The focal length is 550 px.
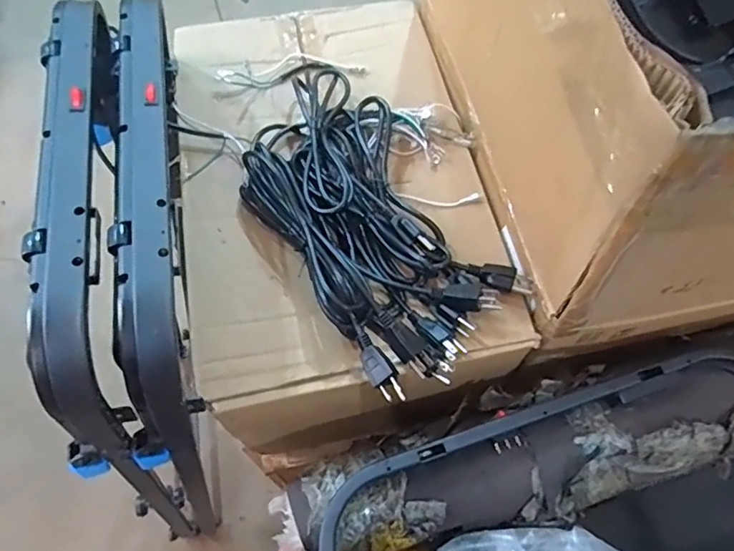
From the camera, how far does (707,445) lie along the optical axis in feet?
1.824

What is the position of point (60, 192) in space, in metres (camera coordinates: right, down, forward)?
(-0.264, -0.071, 0.474)

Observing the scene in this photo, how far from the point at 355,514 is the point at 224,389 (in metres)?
0.172

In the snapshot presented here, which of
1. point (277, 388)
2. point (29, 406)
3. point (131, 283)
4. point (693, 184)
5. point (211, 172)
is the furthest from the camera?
point (29, 406)

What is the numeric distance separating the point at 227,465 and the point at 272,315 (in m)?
0.940

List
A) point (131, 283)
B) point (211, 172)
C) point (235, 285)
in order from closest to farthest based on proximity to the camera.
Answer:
point (131, 283) < point (235, 285) < point (211, 172)

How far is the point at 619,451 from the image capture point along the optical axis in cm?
55.5

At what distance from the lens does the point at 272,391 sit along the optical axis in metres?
0.525

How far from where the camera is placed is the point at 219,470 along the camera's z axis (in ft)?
4.497

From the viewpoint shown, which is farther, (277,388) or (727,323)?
(727,323)

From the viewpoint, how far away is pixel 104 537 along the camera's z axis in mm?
1349

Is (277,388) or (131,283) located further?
(277,388)

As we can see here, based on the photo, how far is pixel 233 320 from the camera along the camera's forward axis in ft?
1.857

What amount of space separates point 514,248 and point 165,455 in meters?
0.437

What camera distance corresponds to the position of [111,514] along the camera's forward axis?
136.3cm

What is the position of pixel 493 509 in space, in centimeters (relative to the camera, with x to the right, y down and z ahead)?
(13.0, 24.0, 56.6)

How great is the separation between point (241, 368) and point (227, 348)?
0.026 meters

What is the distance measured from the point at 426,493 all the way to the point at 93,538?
3.847ft

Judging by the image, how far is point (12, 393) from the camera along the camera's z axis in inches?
55.79

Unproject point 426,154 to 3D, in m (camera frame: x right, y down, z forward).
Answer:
(0.071, -0.144, 0.658)

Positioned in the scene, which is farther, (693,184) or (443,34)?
(443,34)

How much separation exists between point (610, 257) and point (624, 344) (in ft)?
0.801

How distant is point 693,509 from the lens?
2.778ft
